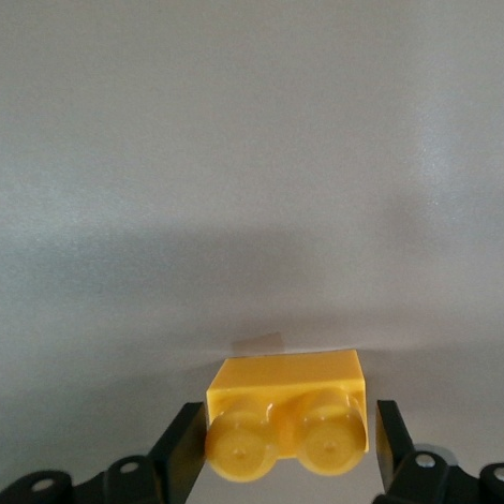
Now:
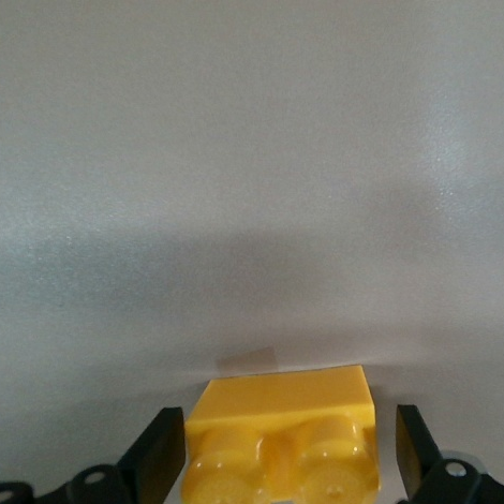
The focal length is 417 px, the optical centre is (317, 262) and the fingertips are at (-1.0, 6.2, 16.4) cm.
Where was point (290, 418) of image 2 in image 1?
[294, 389]
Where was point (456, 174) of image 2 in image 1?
[441, 187]
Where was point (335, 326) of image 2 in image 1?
[334, 315]
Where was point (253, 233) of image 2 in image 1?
[265, 233]
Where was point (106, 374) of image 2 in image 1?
[137, 352]
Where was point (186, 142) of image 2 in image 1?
[209, 154]
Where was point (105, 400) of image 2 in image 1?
[135, 374]
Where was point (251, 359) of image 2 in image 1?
[261, 342]
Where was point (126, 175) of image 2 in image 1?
[157, 182]
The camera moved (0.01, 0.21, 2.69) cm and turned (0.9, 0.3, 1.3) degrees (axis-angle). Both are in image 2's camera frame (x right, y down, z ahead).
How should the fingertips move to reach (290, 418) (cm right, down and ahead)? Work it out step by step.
In image 1: (294, 389)
Lens distortion: small
Corrected for the turn = (294, 389) rotated by (-0.9, -0.3, -1.3) degrees = (295, 397)
Shift in y = 397 - 418 = -21 px
Pixels from centre = 397 - 262 = 135 px
Depth = (focal length × move down - pixels from centre × move ahead) / shift = (417 × 0.21 - 135 × 2.69) / (-21) = (87.57 - 363.15) / (-21) = -275.58 / (-21) = 13.1 cm
Right of the camera = (x - centre x) × depth / focal length = (290 - 317) × 13.1 / 417 = -0.8 cm
Down from the camera = (y - centre y) × depth / focal length = (418 - 262) × 13.1 / 417 = 4.9 cm
Offset = (right, down, depth) - fingertips = (-0.8, 4.9, 13.1) - (-1.0, 6.2, 16.4) = (0.2, -1.3, -3.3) cm
Would closing now pinch that exact spot? maybe
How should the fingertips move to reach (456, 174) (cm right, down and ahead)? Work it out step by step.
In image 1: (441, 187)
Lens distortion: small
Corrected for the turn = (441, 187) rotated by (-0.9, -0.3, -1.3) degrees = (437, 191)
Shift in x = 437 - 456 = -19 px
Pixels from centre = 437 - 317 = 120 px
Depth = (focal length × move right - pixels from centre × move ahead) / shift = (417 × 0.01 - 120 × 2.69) / (-19) = (4.17 - 322.8) / (-19) = -318.63 / (-19) = 16.8 cm
Right of the camera = (x - centre x) × depth / focal length = (456 - 317) × 16.8 / 417 = 5.6 cm
Down from the camera = (y - centre y) × depth / focal length = (174 - 262) × 16.8 / 417 = -3.5 cm
Offset = (right, down, depth) - fingertips = (5.6, -3.5, 16.8) - (-1.0, 6.2, 16.4) = (6.6, -9.7, 0.4) cm
Would closing now pinch that exact spot? no
